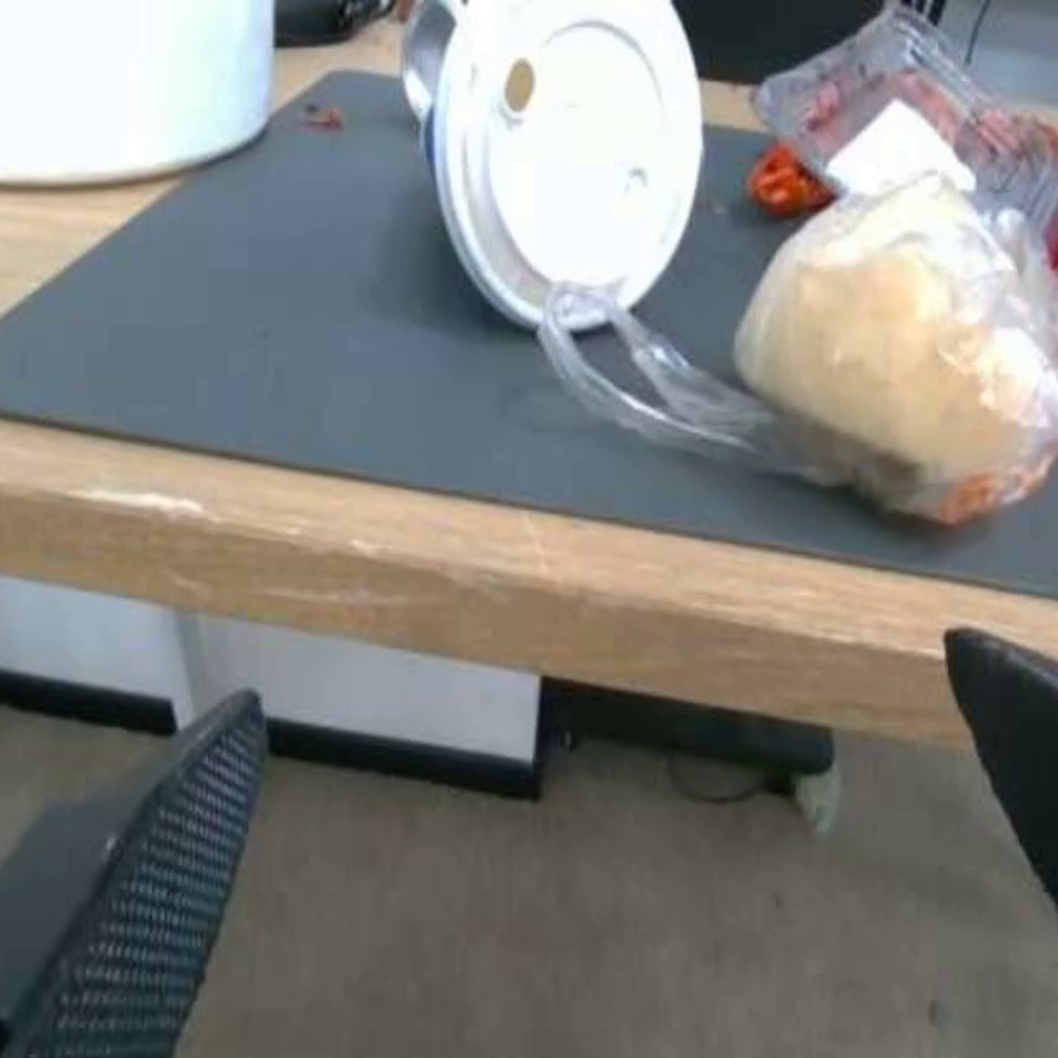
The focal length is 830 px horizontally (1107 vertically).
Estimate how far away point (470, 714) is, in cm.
108.8
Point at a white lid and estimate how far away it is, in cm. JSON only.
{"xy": [568, 98], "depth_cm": 25.1}
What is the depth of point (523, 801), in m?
1.125
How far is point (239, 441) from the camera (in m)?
0.221
